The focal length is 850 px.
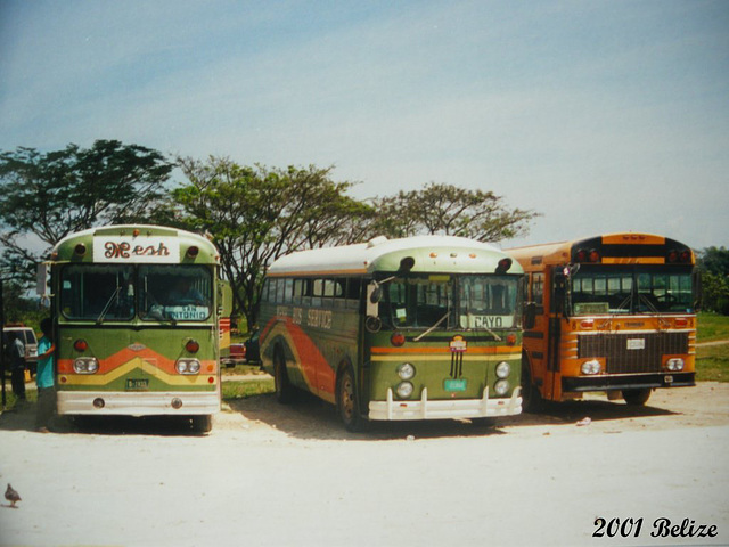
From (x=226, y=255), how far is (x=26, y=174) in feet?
34.7

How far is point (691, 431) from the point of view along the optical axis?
11.6 metres

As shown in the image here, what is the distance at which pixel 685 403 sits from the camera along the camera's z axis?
1595 cm

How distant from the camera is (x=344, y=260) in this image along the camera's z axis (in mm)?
13594

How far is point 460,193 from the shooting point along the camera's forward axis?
145 ft

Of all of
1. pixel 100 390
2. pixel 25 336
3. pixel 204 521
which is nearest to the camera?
pixel 204 521

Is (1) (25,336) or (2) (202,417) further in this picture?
(1) (25,336)

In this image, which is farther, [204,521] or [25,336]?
[25,336]

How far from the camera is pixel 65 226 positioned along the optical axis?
31.0 m

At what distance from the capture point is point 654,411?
15.1m

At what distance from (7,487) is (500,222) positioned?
39.7 m

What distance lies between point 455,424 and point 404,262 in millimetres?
3547

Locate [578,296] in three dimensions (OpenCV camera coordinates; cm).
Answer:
(340, 37, 1349)

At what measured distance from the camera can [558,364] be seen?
13648 mm

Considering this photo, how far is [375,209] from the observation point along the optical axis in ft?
137

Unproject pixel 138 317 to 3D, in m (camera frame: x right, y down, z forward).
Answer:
(-3.26, 0.63, 12.22)

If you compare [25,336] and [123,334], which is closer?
[123,334]

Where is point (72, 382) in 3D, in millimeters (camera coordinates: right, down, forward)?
(-4155, 1547, 12055)

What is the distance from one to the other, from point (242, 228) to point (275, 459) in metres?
27.2

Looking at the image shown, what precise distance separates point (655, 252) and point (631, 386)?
2208 millimetres

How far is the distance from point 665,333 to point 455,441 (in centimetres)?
420

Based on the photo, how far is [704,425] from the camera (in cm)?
1313

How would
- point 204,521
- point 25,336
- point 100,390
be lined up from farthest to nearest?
point 25,336
point 100,390
point 204,521
